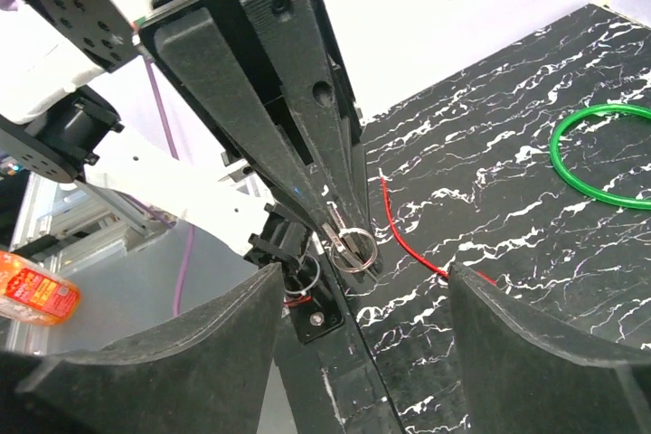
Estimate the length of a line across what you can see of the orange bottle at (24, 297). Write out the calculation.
True size ≈ 9.4 cm
Opposite edges: (17, 319), (36, 265)
Apparent size = √((36 − 17)² + (319 − 265)²) = 57 px
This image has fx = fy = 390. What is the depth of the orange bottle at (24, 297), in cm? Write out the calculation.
Depth = focal length × true size / apparent size = 390 × 9.4 / 57 = 64.3 cm
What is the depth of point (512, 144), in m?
0.640
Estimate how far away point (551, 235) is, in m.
0.531
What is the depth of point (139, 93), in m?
0.625
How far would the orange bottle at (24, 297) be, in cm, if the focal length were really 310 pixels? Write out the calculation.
Depth = focal length × true size / apparent size = 310 × 9.4 / 57 = 51.1 cm
